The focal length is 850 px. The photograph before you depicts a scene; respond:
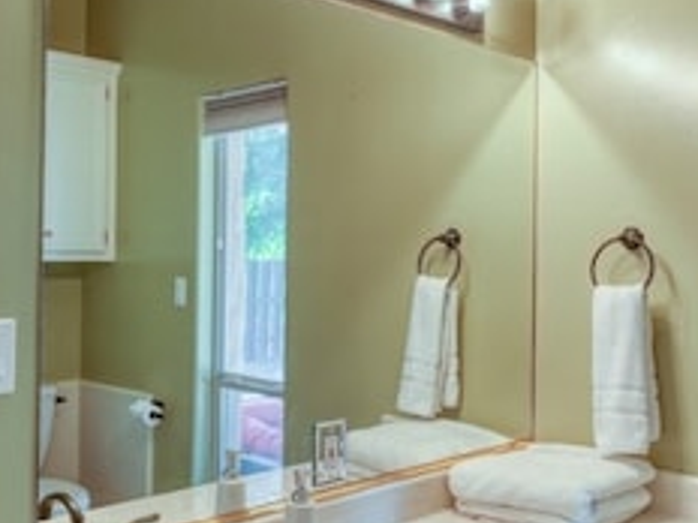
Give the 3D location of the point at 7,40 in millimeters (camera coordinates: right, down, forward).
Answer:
(-531, -347, 1331)

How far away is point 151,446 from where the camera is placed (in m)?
1.63

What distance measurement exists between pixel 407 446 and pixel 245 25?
3.47 ft

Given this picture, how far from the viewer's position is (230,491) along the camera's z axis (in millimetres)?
1698

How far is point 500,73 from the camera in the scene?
2.25 m

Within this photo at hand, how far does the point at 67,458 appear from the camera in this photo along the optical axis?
1.48 m

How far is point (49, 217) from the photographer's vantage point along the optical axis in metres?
1.42

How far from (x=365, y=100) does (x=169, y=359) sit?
76 centimetres

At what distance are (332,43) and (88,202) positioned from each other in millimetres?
684

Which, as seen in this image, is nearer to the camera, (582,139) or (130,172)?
(130,172)

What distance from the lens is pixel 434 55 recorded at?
2.12 meters

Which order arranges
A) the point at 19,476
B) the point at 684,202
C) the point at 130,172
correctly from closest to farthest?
1. the point at 19,476
2. the point at 130,172
3. the point at 684,202

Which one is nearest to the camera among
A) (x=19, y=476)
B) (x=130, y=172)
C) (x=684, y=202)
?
(x=19, y=476)

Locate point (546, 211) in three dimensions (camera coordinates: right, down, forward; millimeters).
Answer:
(535, -138, 2283)

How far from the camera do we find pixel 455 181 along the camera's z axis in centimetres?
222

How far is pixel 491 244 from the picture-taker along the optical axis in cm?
226

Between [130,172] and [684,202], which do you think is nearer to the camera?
[130,172]

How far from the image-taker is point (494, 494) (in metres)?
1.93

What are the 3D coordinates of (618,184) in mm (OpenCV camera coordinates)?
(683, -197, 2129)

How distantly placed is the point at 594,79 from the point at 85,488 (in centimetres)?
155

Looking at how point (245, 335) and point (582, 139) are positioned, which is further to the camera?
point (582, 139)

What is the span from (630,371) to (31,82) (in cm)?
143

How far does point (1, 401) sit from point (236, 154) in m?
0.72
